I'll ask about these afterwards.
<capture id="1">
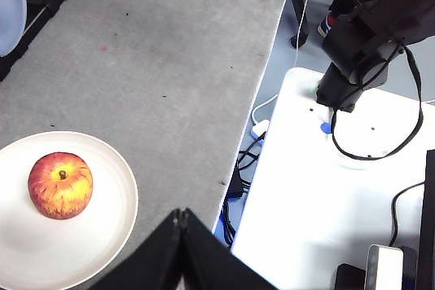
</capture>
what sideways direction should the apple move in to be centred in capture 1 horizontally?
Right
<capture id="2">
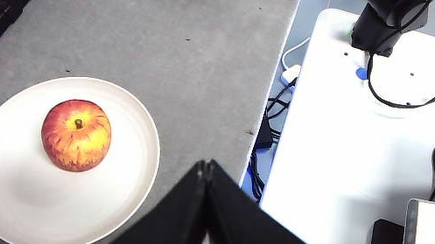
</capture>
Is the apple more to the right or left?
Left
